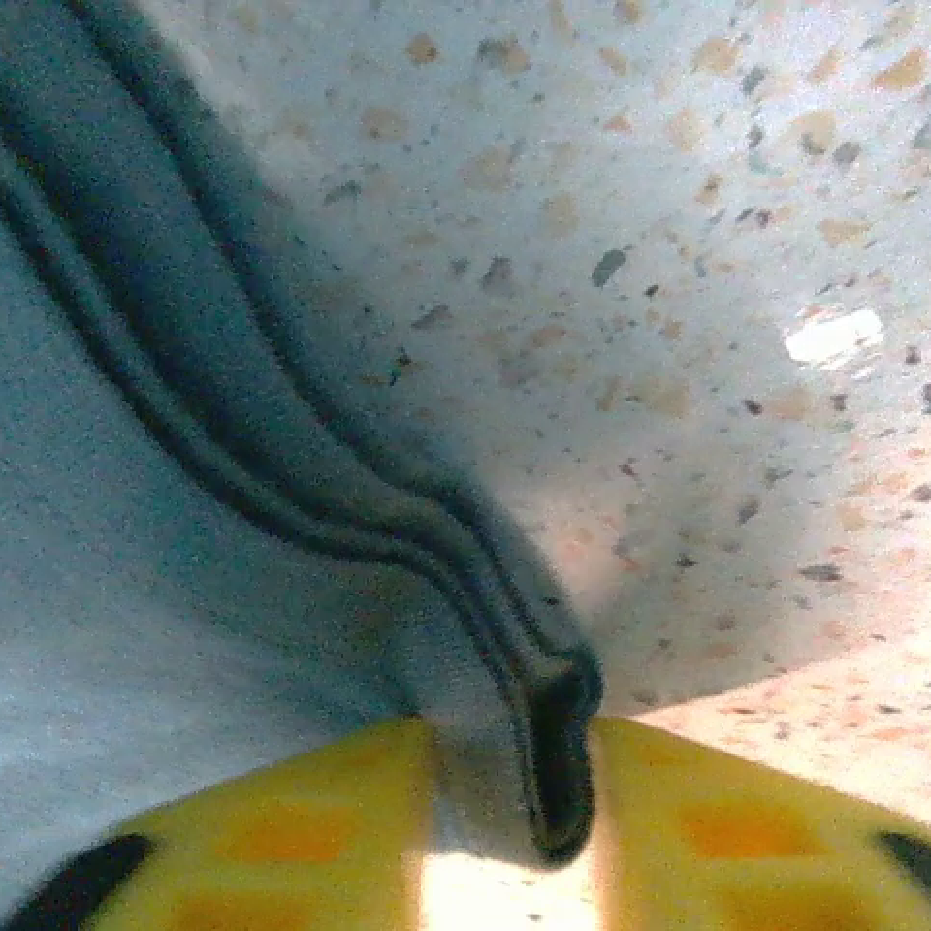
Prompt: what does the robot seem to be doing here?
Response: gripping the edge of some cloth

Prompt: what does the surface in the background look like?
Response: it's a pale, speckled surface with tan and dark flecks, like terrazzo.

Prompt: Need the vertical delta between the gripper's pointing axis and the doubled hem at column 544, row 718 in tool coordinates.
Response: 0.8 cm up

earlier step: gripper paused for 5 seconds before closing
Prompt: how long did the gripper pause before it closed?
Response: 5 seconds

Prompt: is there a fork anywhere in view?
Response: no, there's no fork in view.

